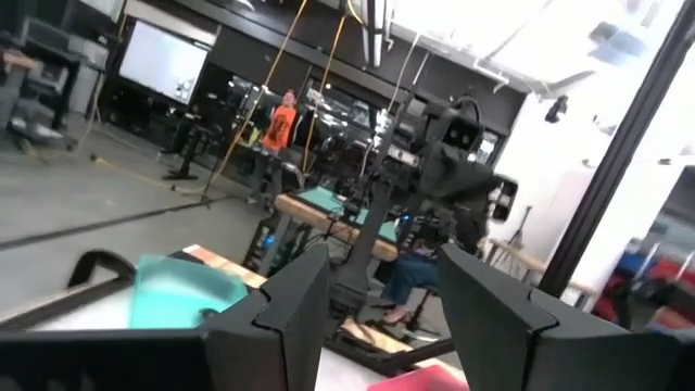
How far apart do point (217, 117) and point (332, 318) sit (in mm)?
3497

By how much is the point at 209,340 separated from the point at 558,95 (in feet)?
17.045

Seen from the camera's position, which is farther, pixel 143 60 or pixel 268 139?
pixel 143 60

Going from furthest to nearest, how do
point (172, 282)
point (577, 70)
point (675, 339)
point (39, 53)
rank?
point (577, 70)
point (39, 53)
point (172, 282)
point (675, 339)

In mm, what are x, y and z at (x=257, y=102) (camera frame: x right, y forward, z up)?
(-1166, 4395, 1204)

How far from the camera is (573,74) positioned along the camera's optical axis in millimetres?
3918

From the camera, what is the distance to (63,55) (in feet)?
10.072

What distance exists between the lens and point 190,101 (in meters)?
4.604

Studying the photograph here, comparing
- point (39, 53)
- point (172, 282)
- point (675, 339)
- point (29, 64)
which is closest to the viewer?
point (675, 339)

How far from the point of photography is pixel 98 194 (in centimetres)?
281.6

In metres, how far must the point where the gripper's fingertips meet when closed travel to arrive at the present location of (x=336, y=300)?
0.621

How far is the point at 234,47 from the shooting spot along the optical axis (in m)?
4.616

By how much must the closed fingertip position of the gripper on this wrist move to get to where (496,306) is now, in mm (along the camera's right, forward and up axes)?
(19, -40, -3)

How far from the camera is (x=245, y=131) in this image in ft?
12.621

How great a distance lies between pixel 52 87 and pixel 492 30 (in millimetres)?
4574

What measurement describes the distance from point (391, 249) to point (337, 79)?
3287 millimetres

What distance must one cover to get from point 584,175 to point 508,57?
174.0cm

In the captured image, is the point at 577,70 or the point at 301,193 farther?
the point at 577,70

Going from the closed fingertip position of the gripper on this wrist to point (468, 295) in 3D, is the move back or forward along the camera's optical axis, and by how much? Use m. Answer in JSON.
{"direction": "back", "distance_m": 0.027}

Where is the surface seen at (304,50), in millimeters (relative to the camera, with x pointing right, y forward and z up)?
(-614, 4626, 1957)

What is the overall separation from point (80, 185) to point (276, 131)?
1.908m

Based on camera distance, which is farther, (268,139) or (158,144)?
(158,144)

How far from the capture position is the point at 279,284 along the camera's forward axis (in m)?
0.077

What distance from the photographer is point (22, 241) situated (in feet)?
6.138

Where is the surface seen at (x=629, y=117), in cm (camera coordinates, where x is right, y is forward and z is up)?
(50.7, 63.4, 14.8)

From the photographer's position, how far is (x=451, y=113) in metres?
0.458

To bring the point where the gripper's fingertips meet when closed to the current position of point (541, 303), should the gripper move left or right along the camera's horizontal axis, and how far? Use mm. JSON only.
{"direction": "right", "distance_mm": 27}
